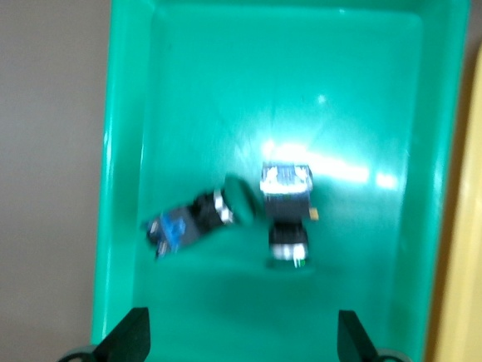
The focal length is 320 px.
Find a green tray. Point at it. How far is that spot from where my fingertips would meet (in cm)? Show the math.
Where the fingertips would meet: at (246, 318), depth ≈ 16.4 cm
Green tray: at (222, 87), depth ≈ 25.7 cm
Ahead = object depth − fingertip depth = 25.7 − 16.4 = 9.3 cm
Right of the fingertips ≈ -2.6 cm
Down from the fingertips ≈ -15.0 cm
Distance = √(ahead² + right² + down²) = √(9.3² + (-2.6)² + (-15.0)²) = 17.8 cm
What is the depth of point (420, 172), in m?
0.233
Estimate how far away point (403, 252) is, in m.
0.243
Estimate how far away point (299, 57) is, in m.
0.249
